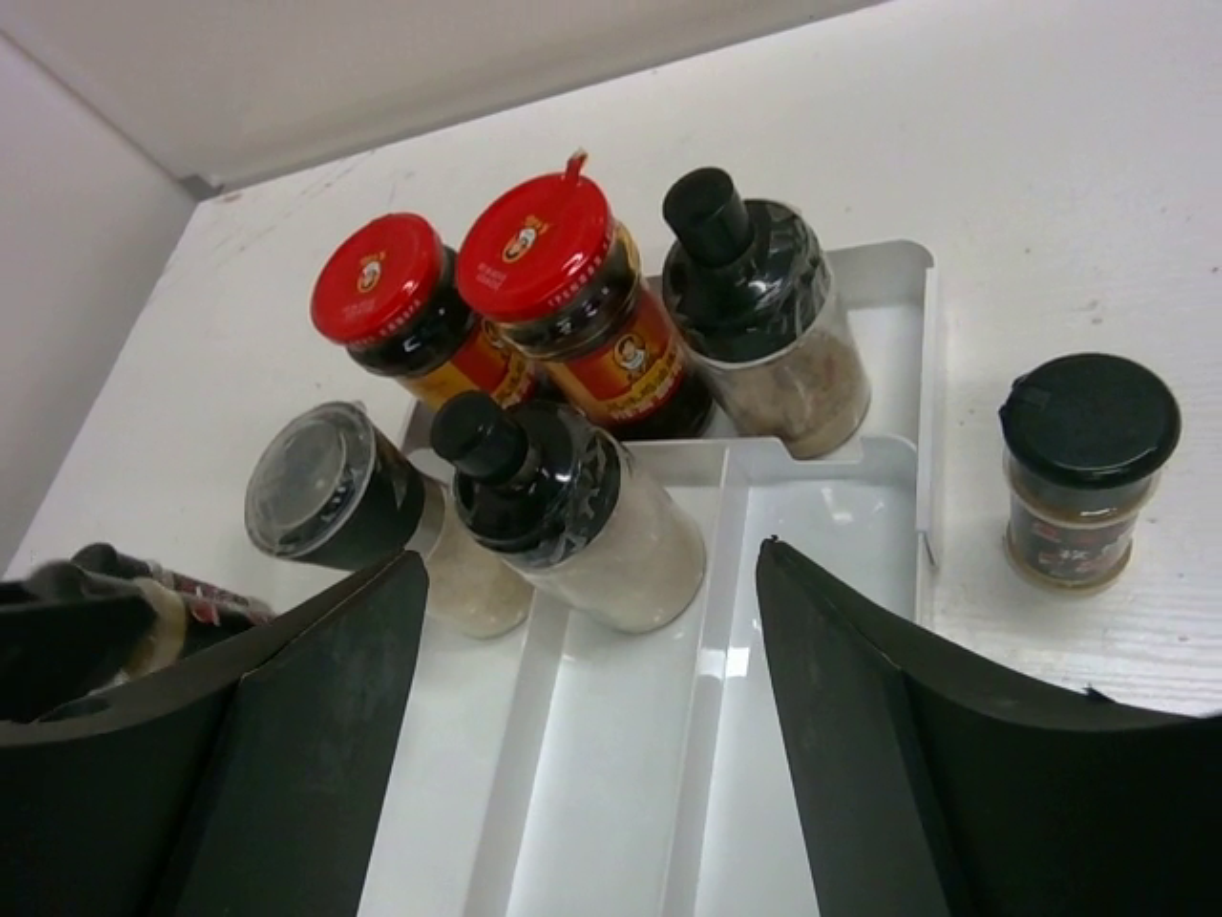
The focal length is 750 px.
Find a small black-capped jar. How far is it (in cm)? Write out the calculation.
Position in the image: (1089, 419)
Endpoints: (1005, 438), (1147, 498)
Apparent size = √((1147 - 1005)² + (498 - 438)²) = 154 px
True size ≈ 4.1 cm
Distance from the camera = focal length × true size / apparent size = 750 × 4.1 / 154 = 20.0 cm
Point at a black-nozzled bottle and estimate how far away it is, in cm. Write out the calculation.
Position in the image: (548, 491)
Endpoints: (516, 569), (615, 442)
Apparent size = √((615 - 516)² + (569 - 442)²) = 161 px
True size ≈ 5.7 cm
Distance from the camera = focal length × true size / apparent size = 750 × 5.7 / 161 = 26.6 cm
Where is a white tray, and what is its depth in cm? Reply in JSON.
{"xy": [587, 772], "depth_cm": 31.9}
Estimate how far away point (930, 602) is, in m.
0.289
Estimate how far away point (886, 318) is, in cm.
35.5
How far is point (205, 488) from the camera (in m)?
0.536
